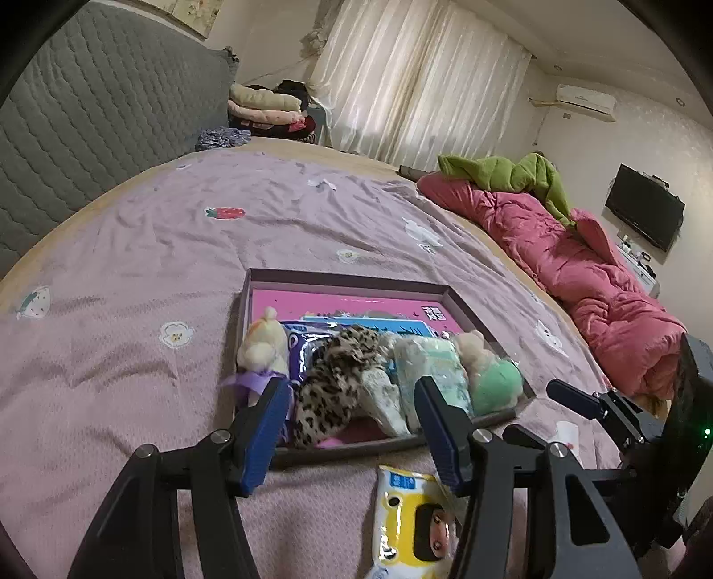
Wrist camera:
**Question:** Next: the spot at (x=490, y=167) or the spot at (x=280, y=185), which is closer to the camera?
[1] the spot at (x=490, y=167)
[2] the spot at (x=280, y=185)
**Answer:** 2

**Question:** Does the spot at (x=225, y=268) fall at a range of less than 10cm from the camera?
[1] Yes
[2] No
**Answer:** 2

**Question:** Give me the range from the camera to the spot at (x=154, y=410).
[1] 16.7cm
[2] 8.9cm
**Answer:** 1

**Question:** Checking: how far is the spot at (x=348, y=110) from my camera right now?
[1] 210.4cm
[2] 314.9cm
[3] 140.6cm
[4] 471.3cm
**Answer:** 1

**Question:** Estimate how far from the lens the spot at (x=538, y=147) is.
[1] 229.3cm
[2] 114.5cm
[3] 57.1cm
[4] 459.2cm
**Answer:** 1

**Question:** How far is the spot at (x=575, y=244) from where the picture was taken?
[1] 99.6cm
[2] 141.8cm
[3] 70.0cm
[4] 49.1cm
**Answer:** 3

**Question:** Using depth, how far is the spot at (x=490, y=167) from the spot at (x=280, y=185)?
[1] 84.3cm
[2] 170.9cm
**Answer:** 1

